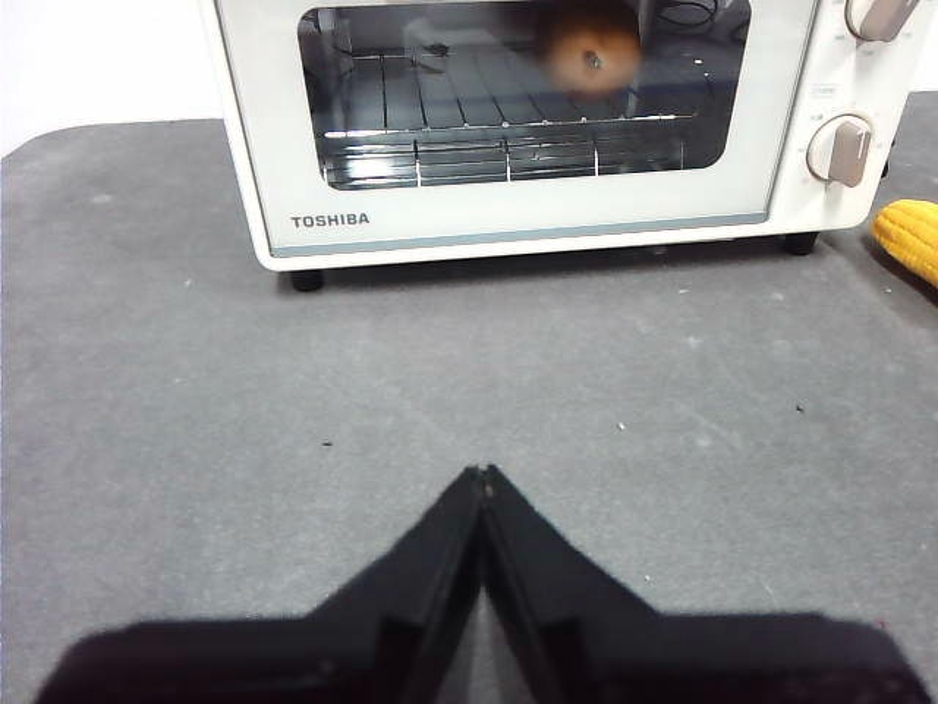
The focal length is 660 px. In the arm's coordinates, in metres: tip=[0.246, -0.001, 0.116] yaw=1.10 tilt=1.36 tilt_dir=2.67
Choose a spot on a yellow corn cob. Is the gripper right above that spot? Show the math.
Yellow corn cob: at (906, 223)
Going straight down, the gripper lands: below the image
Offset right in the image ≈ 0.258 m
Offset up in the image ≈ 0.296 m
Image right, in the arm's axes = (cos(yaw), sin(yaw)) = (cos(1.10), sin(1.10)) = (0.454, 0.891)
Image up, in the arm's axes = (-sin(yaw), cos(yaw)) = (-0.891, 0.454)
Move = offset right × image right + offset up × image up = 0.258 × (0.454, 0.891) + 0.296 × (-0.891, 0.454) = (-0.147, 0.364) m
Target = tip + move = (0.246, -0.001) + (-0.147, 0.364) = (0.099, 0.363) m
Length of the move = √((-0.147)² + 0.364²) = 0.393 m
Lined up (within 0.02 m)? 0.393 ≥ 0.02, so no
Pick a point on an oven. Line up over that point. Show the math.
Oven: at (767, 132)
Going straight down, the gripper lands: below the image
Offset right in the image ≈ 0.157 m
Offset up in the image ≈ 0.285 m
Image right, in the arm's axes = (cos(yaw), sin(yaw)) = (cos(1.10), sin(1.10)) = (0.454, 0.891)
Image up, in the arm's axes = (-sin(yaw), cos(yaw)) = (-0.891, 0.454)
Move = offset right × image right + offset up × image up = 0.157 × (0.454, 0.891) + 0.285 × (-0.891, 0.454) = (-0.183, 0.269) m
Target = tip + move = (0.246, -0.001) + (-0.183, 0.269) = (0.063, 0.268) m
Length of the move = √((-0.183)² + 0.269²) = 0.325 m
Lined up before moving (within 0.02 m)? 0.325 ≥ 0.02, so no
